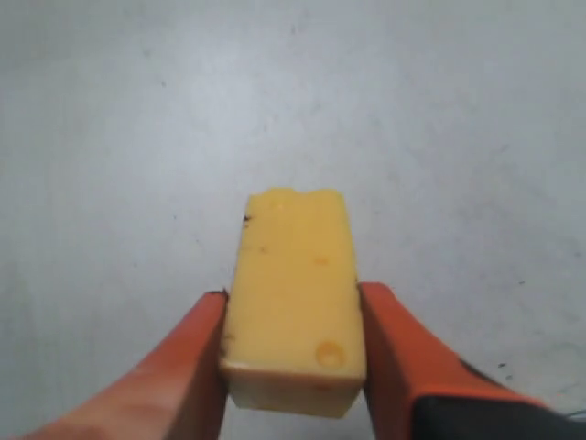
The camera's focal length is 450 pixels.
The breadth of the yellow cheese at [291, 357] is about 3 centimeters.
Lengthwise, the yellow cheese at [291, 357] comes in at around 6 centimeters.
